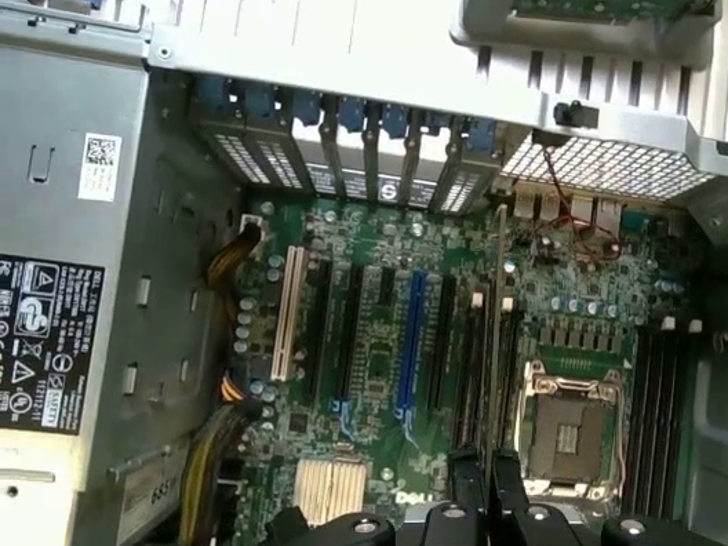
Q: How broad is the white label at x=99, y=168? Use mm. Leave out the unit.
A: 13
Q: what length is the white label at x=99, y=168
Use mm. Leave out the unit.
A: 26
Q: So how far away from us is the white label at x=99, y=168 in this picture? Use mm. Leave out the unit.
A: 206
